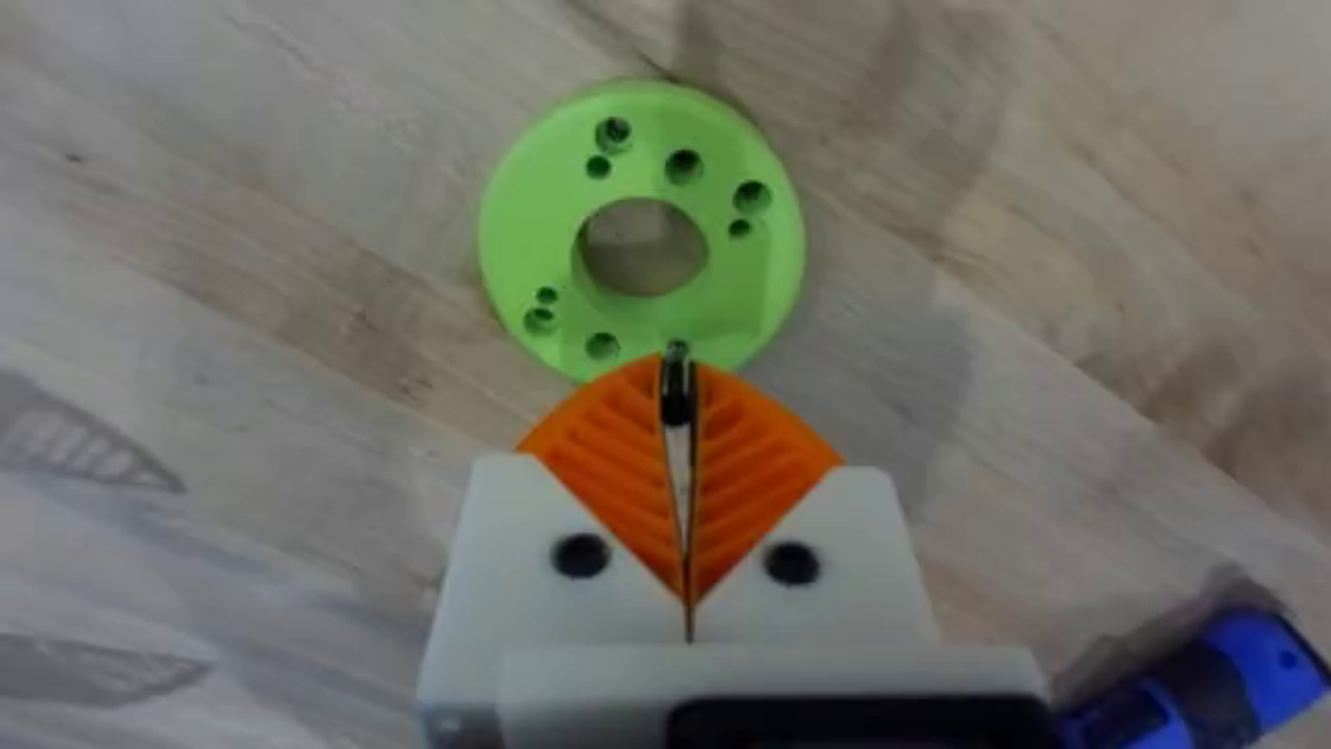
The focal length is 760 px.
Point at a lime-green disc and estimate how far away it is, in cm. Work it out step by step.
Pixel: (520, 219)
Opposite edges: (478, 241), (801, 214)
Apparent size = √((801 − 478)² + (241 − 214)²) = 324 px
Actual size ≈ 8.6 cm
Depth = focal length × actual size ÷ apparent size = 760 × 8.6 ÷ 324 = 20.2 cm
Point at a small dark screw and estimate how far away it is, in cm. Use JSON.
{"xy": [674, 392], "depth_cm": 18.4}
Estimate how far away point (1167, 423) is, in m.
0.261
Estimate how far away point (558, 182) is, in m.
0.194
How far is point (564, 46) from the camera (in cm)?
19.5
